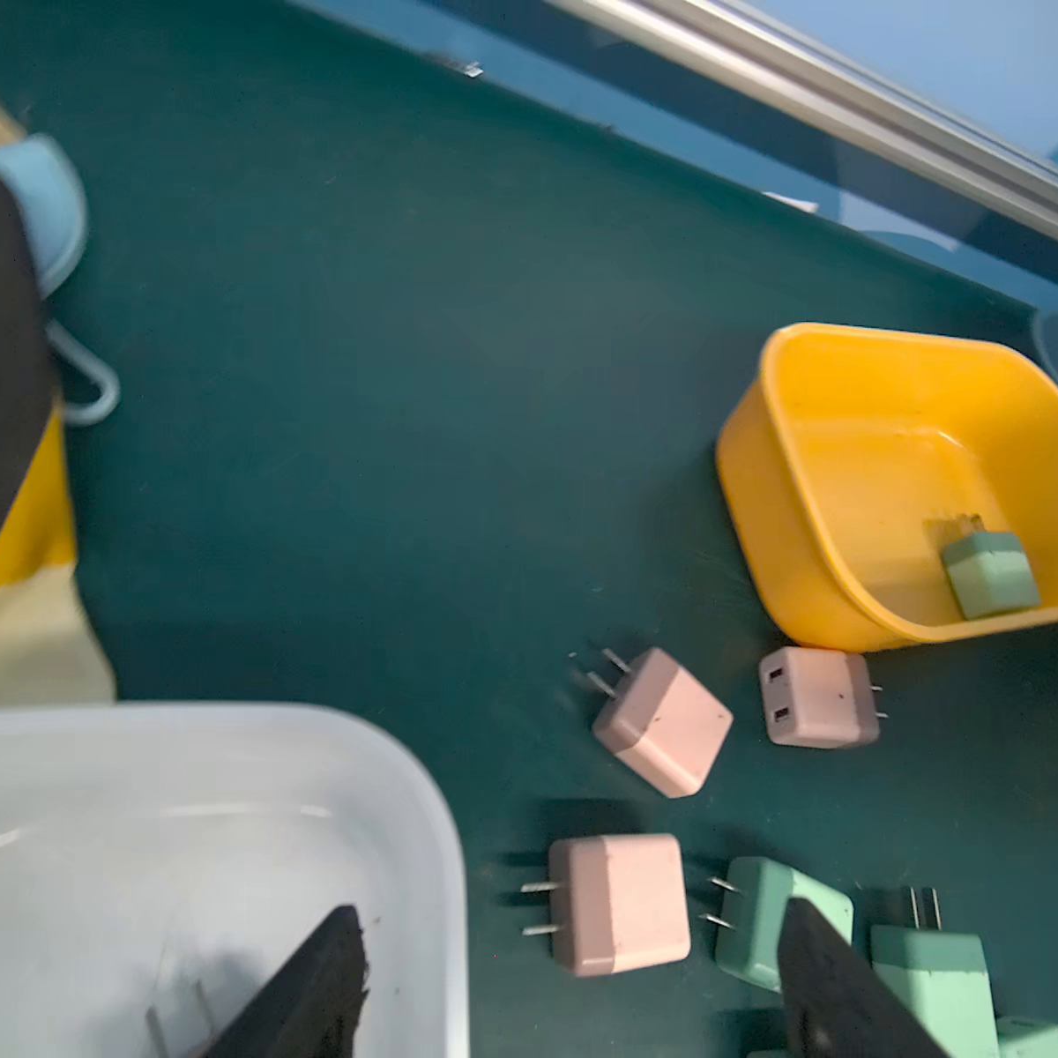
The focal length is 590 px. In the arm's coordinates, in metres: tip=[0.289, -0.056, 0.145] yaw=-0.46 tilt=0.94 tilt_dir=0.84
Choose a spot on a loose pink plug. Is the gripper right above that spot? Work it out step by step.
Loose pink plug: at (616, 902)
Spot straight below the gripper: (441, 870)
Gap right in the image ≈ 0.057 m
Gap up in the image ≈ -0.009 m
Image right, in the arm's axes = (cos(yaw), sin(yaw)) = (cos(-0.46), sin(-0.46)) = (0.896, -0.444)
Image up, in the arm's axes = (-sin(yaw), cos(yaw)) = (0.444, 0.896)
Move = gap right * image right + gap up * image up = 0.057 * (0.896, -0.444) + (-0.009) * (0.444, 0.896) = (0.047, -0.033) m
Goal = tip + move = (0.289, -0.056) + (0.047, -0.033) = (0.336, -0.089) m
Length of the move = sqrt(0.047^2 + (-0.033)^2) = 0.057 m
Lined up (within 0.02 m)? 0.057 >= 0.02, so no
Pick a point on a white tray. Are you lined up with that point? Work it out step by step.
White tray: at (194, 733)
Spot straight below the gripper: (441, 870)
Gap right in the image ≈ -0.075 m
Gap up in the image ≈ 0.032 m
Image right, in the arm's axes = (cos(yaw), sin(yaw)) = (cos(-0.46), sin(-0.46)) = (0.896, -0.444)
Image up, in the arm's axes = (-sin(yaw), cos(yaw)) = (0.444, 0.896)
Move = gap right * image right + gap up * image up = -0.075 * (0.896, -0.444) + 0.032 * (0.444, 0.896) = (-0.053, 0.062) m
Goal = tip + move = (0.289, -0.056) + (-0.053, 0.062) = (0.236, 0.006) m
Length of the move = sqrt((-0.053)^2 + 0.062^2) = 0.082 m
Lined up (within 0.02 m)? 0.082 >= 0.02, so no
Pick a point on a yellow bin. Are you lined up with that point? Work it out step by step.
Yellow bin: at (745, 495)
Spot straight below the gripper: (441, 870)
Gap right in the image ≈ 0.130 m
Gap up in the image ≈ 0.154 m
Image right, in the arm's axes = (cos(yaw), sin(yaw)) = (cos(-0.46), sin(-0.46)) = (0.896, -0.444)
Image up, in the arm's axes = (-sin(yaw), cos(yaw)) = (0.444, 0.896)
Move = gap right * image right + gap up * image up = 0.130 * (0.896, -0.444) + 0.154 * (0.444, 0.896) = (0.185, 0.080) m
Goal = tip + move = (0.289, -0.056) + (0.185, 0.080) = (0.474, 0.024) m
Length of the move = sqrt(0.185^2 + 0.080^2) = 0.202 m
Lined up (within 0.02 m)? 0.202 >= 0.02, so no
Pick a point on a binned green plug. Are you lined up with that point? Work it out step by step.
Binned green plug: at (991, 572)
Spot straight below the gripper: (441, 870)
Gap right in the image ≈ 0.286 m
Gap up in the image ≈ 0.136 m
Image right, in the arm's axes = (cos(yaw), sin(yaw)) = (cos(-0.46), sin(-0.46)) = (0.896, -0.444)
Image up, in the arm's axes = (-sin(yaw), cos(yaw)) = (0.444, 0.896)
Move = gap right * image right + gap up * image up = 0.286 * (0.896, -0.444) + 0.136 * (0.444, 0.896) = (0.317, -0.005) m
Goal = tip + move = (0.289, -0.056) + (0.317, -0.005) = (0.606, -0.061) m
Length of the move = sqrt(0.317^2 + (-0.005)^2) = 0.317 m
Lined up (within 0.02 m)? 0.317 >= 0.02, so no
